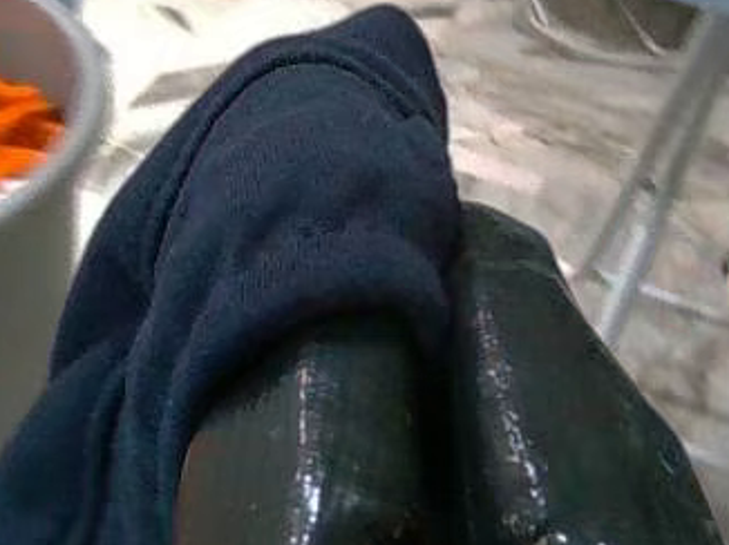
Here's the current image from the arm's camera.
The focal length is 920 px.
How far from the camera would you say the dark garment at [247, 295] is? About 6.6 centimeters
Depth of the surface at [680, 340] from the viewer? About 128.1 centimeters
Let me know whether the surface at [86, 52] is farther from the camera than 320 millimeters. Yes
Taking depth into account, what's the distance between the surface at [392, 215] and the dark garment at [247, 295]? About 1.5 centimeters
